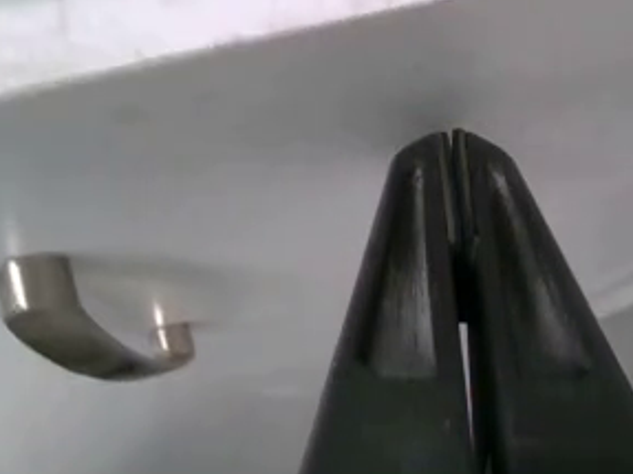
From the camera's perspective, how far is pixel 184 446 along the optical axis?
0.903m

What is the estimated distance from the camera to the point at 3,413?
0.939 meters

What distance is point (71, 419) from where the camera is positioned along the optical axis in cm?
92.5

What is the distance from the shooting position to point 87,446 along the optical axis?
919mm

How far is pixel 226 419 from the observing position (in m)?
0.892

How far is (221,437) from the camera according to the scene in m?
0.893

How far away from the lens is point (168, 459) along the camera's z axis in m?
0.905

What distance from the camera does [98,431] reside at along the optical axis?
92.0cm

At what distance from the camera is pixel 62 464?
92.1cm
